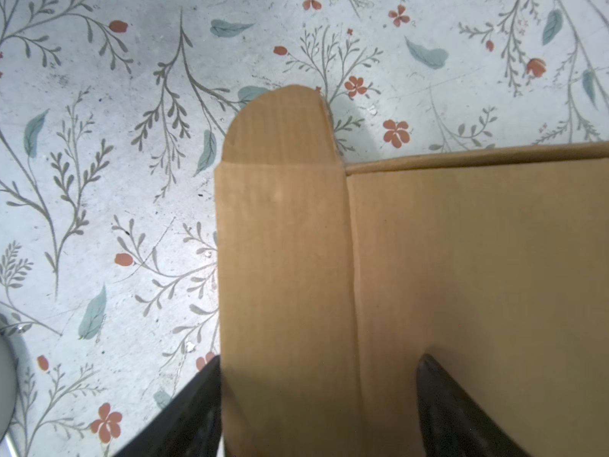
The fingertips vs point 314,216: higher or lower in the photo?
In the photo, the fingertips appear lower than point 314,216.
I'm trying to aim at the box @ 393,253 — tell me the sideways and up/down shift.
About 2.6 cm right and 3.5 cm up.
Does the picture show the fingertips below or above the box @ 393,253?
The fingertips appear below the box @ 393,253 in the picture.
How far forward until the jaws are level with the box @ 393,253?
About 2.2 cm along the axis.
